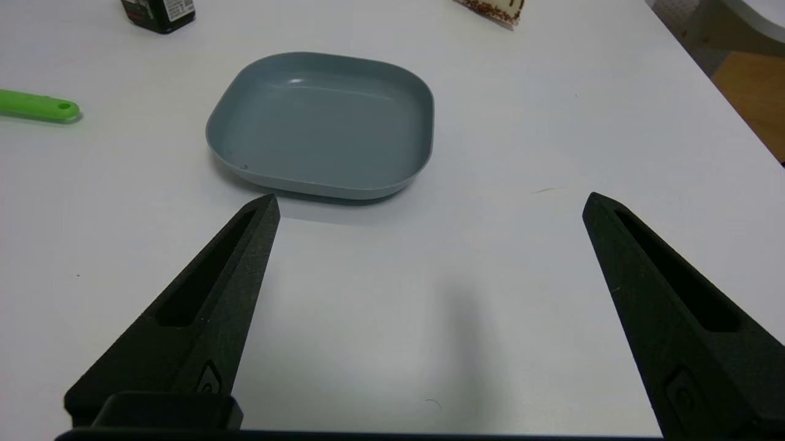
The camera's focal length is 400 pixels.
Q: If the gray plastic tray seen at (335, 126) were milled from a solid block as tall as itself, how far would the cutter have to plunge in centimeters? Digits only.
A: 2
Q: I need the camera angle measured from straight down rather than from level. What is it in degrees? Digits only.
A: 40
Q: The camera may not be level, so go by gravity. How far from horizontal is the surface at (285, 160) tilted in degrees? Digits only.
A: 2
